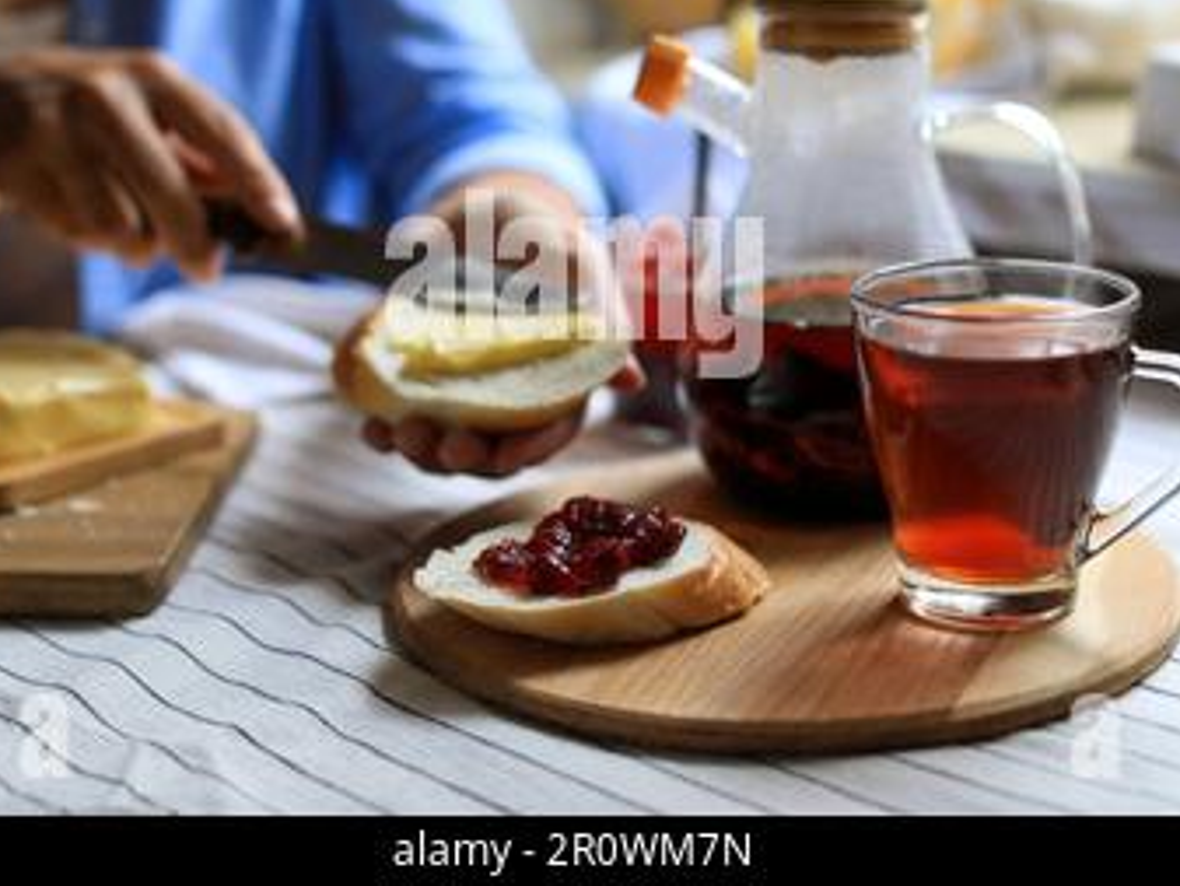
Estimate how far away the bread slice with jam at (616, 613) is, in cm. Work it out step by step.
Opposite edges: (410, 582), (769, 582)
Physical span: about 13.0 cm
Apparent span = 769 - 410 = 359 px
Focal length: about 1990 px
Depth = focal length * physical span / apparent span = 1990 * 13.0 / 359 = 72.1 cm
